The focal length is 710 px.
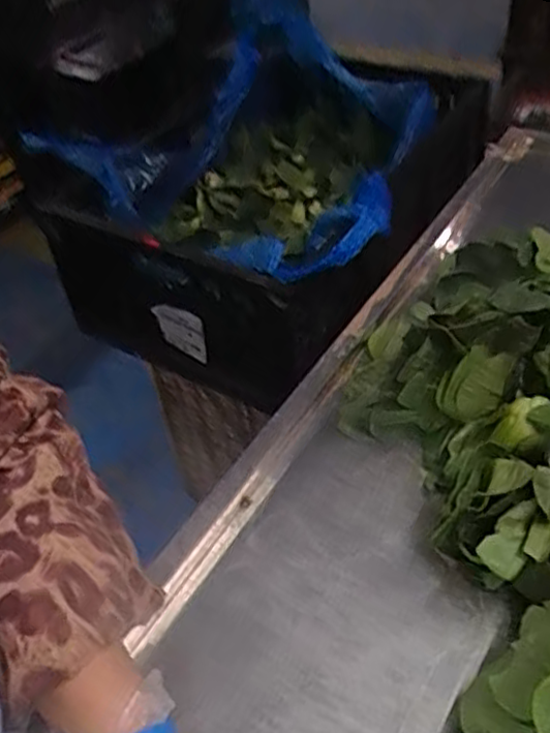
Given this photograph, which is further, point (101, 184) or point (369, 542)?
point (101, 184)

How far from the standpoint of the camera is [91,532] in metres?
0.379

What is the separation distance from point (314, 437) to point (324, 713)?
0.709 ft

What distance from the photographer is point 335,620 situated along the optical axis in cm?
46.9

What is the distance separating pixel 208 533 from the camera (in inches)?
20.05

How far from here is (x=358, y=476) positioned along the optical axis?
1.809 ft

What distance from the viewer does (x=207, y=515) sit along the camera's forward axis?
1.687 ft

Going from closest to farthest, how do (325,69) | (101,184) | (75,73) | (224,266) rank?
(224,266), (101,184), (325,69), (75,73)

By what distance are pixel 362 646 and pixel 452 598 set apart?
0.225ft

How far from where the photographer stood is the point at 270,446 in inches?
21.98

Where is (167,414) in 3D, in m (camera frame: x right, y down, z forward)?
(-0.195, 0.087, 1.313)

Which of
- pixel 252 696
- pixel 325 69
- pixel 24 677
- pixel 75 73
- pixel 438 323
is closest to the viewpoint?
pixel 24 677

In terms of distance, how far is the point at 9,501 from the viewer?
357 millimetres

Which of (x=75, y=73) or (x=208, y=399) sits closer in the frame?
(x=208, y=399)

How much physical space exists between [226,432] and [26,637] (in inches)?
35.16

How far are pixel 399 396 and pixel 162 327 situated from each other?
1.516 feet

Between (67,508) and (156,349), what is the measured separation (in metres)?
0.592

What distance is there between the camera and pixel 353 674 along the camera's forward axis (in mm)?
444

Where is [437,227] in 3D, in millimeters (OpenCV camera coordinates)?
(160, -136, 696)

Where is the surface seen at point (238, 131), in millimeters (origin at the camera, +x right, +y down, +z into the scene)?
(-58, -372, 1135)

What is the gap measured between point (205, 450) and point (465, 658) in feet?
2.966

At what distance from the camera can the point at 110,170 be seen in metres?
0.908

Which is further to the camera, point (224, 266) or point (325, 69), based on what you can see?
point (325, 69)
